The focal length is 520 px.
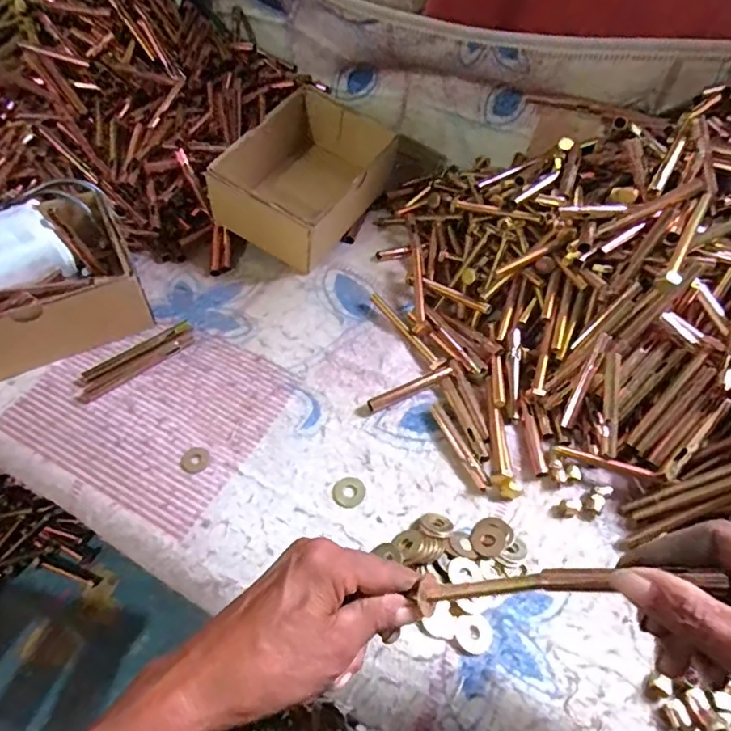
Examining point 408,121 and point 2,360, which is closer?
point 2,360

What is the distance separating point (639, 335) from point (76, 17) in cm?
73.9

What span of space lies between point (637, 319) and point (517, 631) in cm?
26.8

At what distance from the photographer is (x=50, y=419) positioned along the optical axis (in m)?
0.440

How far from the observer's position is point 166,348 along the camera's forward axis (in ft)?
1.571

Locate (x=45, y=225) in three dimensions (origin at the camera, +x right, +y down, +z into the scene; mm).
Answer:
(-286, -126, 461)

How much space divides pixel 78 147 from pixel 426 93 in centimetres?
43.4

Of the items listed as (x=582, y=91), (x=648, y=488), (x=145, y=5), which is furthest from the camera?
(x=145, y=5)

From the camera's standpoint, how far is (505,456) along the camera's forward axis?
425 mm

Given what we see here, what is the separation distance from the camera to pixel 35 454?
16.53 inches

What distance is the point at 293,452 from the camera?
1.417ft

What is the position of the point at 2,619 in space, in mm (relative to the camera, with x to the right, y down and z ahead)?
(-554, 389, 788)

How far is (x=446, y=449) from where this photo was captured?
1.436 ft

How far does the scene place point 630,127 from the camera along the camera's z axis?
1.597 ft

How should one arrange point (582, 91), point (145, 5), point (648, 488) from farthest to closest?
point (145, 5) > point (582, 91) > point (648, 488)

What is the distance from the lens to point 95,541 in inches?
34.05

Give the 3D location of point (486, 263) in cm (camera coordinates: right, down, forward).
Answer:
(12.0, -10.2, 51.3)

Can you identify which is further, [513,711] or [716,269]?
[716,269]

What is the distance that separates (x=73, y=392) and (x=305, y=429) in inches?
8.05

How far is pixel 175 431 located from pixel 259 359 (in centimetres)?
10.1

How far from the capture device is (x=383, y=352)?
49.7cm

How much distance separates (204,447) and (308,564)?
0.632 feet

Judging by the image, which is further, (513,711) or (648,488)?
(648,488)
